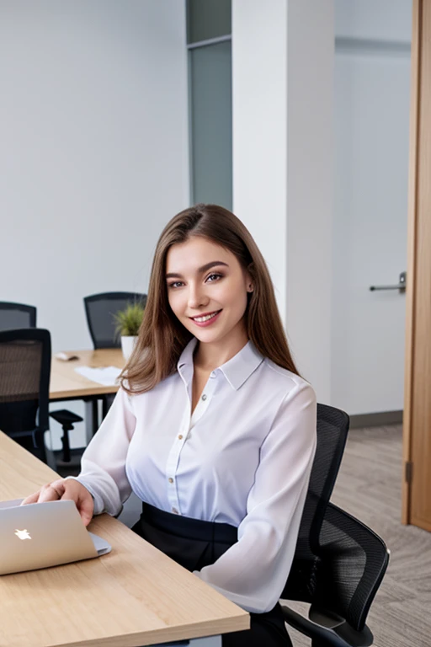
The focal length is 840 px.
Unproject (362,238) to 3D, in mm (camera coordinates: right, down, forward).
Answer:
(1043, -601, 5945)

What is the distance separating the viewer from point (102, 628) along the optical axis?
124 centimetres

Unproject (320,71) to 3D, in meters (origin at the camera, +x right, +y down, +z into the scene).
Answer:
(0.60, -1.44, 4.79)

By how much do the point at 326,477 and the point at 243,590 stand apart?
0.34 meters

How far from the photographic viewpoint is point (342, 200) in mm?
5863

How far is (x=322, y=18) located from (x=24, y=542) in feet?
13.3

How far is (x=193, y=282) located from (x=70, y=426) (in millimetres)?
2341

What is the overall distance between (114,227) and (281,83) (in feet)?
6.49

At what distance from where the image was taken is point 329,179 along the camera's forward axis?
16.1ft

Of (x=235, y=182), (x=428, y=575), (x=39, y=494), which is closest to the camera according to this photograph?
(x=39, y=494)

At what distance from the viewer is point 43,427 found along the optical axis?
12.0 ft

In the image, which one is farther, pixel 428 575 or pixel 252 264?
pixel 428 575

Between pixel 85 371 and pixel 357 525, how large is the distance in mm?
2570

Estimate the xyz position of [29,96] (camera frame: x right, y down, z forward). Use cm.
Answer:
(-130, -159, 587)

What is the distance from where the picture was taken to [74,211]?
6.08 meters

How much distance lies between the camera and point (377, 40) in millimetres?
5863

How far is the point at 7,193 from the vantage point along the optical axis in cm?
584

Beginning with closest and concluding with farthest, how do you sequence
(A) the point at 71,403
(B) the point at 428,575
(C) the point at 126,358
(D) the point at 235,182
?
(B) the point at 428,575 → (C) the point at 126,358 → (D) the point at 235,182 → (A) the point at 71,403

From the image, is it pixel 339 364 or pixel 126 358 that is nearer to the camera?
pixel 126 358

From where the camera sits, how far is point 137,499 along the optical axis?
2070mm

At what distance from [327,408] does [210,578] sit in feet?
1.77

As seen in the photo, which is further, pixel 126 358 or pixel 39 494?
pixel 126 358

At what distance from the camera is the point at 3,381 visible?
138 inches
